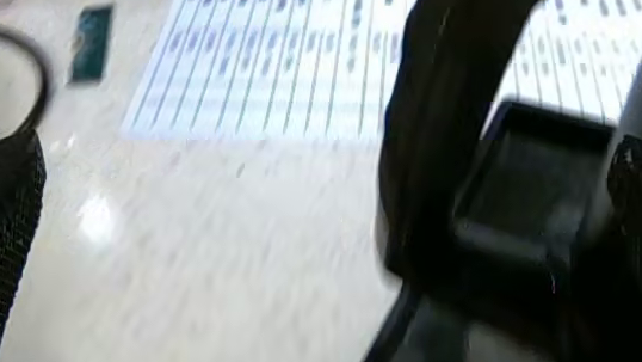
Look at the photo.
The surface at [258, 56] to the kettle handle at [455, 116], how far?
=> around 9.9 inches
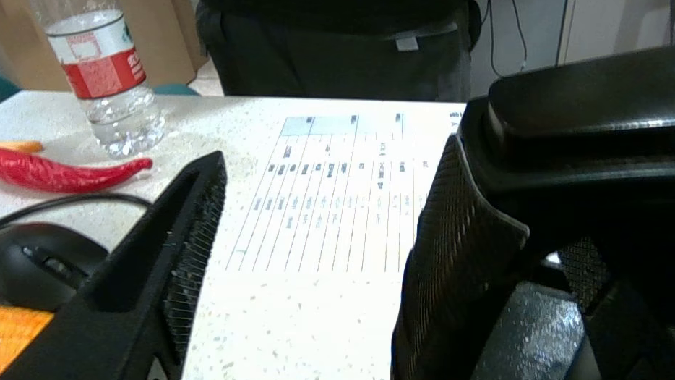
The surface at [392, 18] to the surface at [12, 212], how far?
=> around 16.1 inches
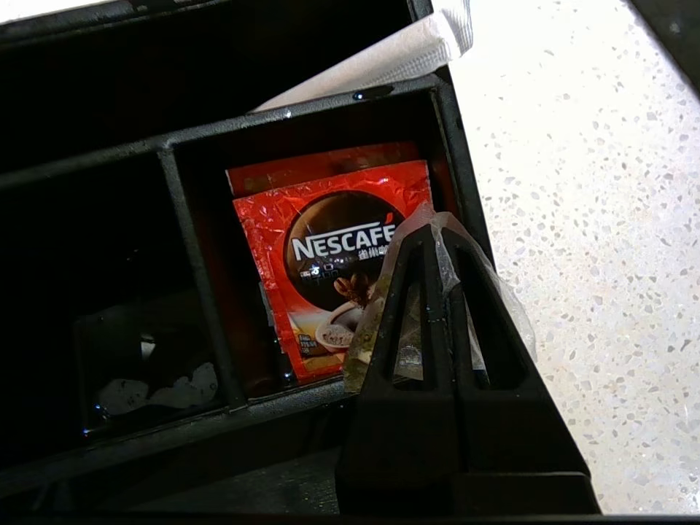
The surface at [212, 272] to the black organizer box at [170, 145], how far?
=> around 1.5 inches
